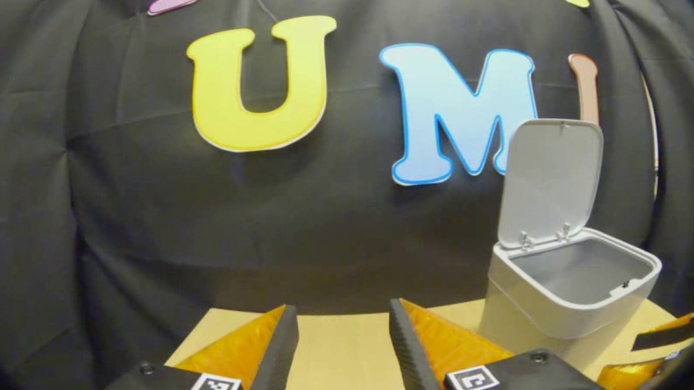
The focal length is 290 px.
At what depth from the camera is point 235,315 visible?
678mm

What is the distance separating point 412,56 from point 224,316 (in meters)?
0.881

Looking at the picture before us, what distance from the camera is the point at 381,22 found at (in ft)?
1.689

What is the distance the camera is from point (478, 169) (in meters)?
0.542

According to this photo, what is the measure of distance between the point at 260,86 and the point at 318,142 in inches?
7.65

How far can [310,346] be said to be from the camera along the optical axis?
57.0 centimetres

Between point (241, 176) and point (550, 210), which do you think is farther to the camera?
point (241, 176)

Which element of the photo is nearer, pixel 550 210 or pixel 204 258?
pixel 550 210

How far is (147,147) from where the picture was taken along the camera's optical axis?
1.854ft

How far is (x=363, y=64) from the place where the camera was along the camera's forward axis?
0.536 metres

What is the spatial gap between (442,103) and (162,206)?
0.706m

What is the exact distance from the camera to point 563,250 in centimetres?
37.3

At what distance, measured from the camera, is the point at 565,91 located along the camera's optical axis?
51.9 centimetres

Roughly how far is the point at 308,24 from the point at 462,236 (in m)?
0.650

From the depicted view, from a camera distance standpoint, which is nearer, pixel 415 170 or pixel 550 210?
pixel 550 210

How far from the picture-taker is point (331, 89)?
54.4 centimetres

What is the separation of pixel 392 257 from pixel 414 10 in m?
0.654

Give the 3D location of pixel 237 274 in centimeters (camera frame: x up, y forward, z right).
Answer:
(-22.9, 63.9, -27.0)

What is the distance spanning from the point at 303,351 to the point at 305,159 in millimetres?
497

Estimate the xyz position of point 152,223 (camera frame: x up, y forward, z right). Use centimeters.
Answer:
(-9.2, 60.0, -50.3)

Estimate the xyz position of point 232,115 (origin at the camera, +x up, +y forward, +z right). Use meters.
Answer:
(0.194, 0.545, -0.246)
